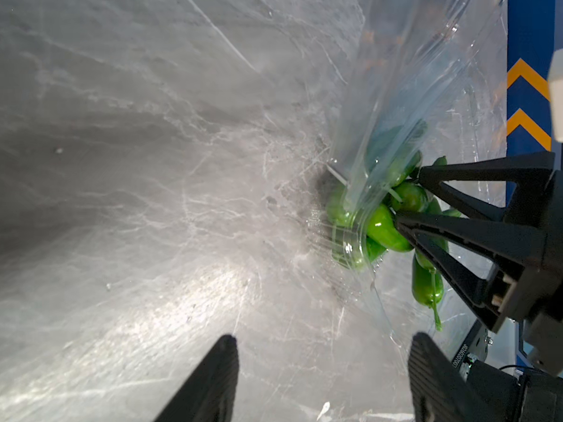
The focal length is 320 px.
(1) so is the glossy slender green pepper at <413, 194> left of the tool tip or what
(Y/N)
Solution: N
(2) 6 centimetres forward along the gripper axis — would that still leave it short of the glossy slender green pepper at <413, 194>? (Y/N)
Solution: Y
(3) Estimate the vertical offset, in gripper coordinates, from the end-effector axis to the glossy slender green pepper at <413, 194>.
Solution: down by 2.1 centimetres
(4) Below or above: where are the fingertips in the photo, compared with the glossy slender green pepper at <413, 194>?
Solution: below
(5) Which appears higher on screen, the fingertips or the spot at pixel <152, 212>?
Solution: the spot at pixel <152, 212>
